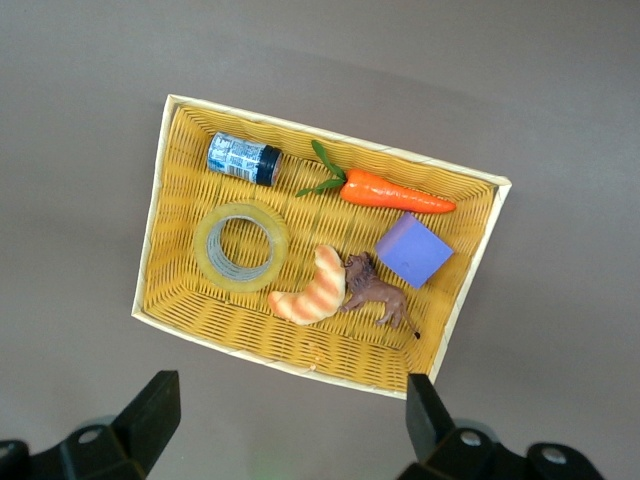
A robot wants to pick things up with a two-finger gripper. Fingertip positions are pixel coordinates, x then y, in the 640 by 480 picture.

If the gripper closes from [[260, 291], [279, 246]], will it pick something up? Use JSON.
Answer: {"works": false, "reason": "finger_hits_object"}

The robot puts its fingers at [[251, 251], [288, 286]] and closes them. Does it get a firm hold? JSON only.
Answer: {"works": true}

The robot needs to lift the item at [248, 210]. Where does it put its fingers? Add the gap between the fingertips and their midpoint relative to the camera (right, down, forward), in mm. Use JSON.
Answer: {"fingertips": [[211, 203], [233, 230]], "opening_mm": 44, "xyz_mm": [-126, -31, 488]}

